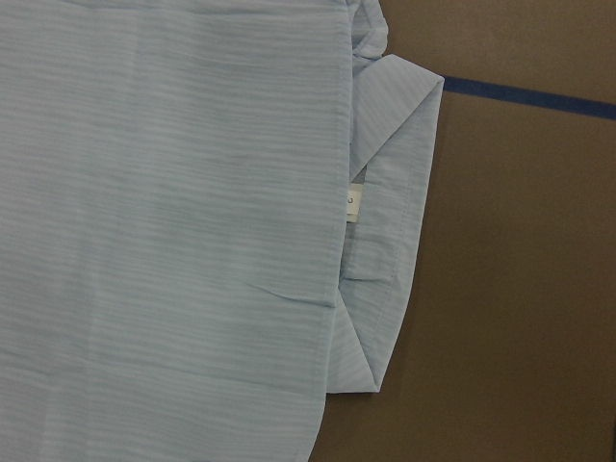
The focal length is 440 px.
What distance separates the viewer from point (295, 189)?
0.944ft

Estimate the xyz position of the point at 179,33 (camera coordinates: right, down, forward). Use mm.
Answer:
(-88, -133, 300)

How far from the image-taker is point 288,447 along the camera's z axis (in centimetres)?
27.8

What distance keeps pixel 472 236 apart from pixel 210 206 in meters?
0.169

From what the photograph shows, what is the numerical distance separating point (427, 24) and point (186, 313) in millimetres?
245

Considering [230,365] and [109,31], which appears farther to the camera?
[109,31]

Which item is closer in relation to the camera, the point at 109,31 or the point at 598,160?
the point at 598,160

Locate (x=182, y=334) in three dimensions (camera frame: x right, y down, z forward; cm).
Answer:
(-8.1, 6.7, 28.5)

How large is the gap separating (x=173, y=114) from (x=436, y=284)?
20.5 cm

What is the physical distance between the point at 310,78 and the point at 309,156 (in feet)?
0.170

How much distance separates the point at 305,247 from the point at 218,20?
16.4 cm

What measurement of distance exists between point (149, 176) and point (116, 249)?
0.053 metres

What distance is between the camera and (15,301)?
0.971ft

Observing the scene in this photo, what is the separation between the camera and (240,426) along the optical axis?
0.279m

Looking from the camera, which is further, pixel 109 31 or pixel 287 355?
pixel 109 31

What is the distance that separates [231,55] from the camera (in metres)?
0.297

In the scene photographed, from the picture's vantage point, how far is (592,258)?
0.902 feet

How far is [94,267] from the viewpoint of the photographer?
0.295 metres

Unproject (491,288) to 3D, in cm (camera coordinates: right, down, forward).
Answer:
(11.4, 3.7, 27.8)

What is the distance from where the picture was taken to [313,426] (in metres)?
0.275

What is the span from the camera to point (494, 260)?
0.279 metres
